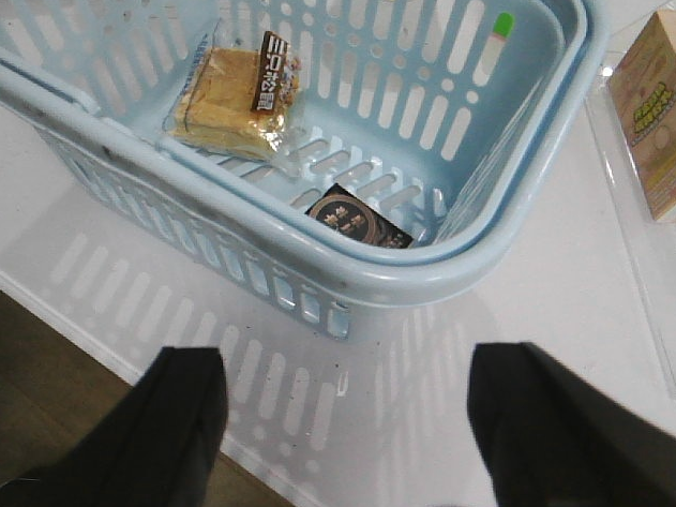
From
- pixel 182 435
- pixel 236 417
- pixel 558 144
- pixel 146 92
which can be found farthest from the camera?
pixel 146 92

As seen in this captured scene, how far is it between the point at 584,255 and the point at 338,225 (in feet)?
0.66

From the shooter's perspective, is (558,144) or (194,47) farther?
(194,47)

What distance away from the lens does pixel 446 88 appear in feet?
1.19

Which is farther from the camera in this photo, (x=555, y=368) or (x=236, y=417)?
(x=236, y=417)

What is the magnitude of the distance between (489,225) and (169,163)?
0.13 meters

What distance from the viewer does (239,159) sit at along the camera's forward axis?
425 millimetres

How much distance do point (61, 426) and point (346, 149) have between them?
94.0cm

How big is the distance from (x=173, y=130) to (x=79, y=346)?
6.63 inches

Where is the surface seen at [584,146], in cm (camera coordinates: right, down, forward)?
(21.7, -9.4, 46.7)

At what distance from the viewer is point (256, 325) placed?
37.3 centimetres

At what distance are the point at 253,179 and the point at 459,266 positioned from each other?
260mm

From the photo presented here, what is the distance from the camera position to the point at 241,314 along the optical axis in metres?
0.38

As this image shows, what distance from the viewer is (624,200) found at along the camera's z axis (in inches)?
17.40

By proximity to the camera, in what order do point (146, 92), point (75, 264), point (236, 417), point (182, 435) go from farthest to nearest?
point (146, 92), point (75, 264), point (236, 417), point (182, 435)

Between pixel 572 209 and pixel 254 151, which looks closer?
pixel 254 151

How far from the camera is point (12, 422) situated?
3.477 ft

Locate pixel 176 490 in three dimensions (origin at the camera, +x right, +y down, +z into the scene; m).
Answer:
(-0.023, 0.034, 0.078)

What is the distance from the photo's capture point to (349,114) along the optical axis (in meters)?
0.43

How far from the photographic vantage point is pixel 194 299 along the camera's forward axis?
378 millimetres

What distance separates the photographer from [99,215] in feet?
1.32

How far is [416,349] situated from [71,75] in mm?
298

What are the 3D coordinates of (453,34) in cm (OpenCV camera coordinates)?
(7.2, -13.7, 32.9)
